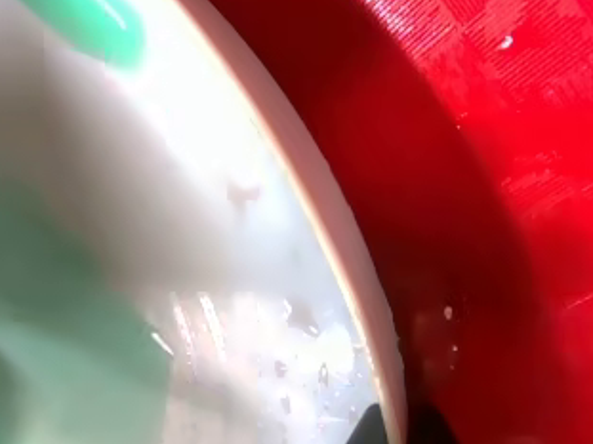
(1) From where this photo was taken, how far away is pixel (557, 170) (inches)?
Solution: 2.9in
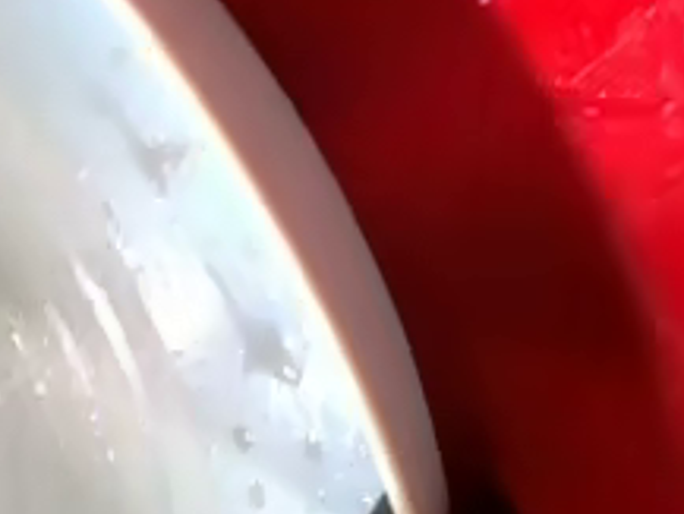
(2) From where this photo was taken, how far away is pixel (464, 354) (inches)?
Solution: 3.6in
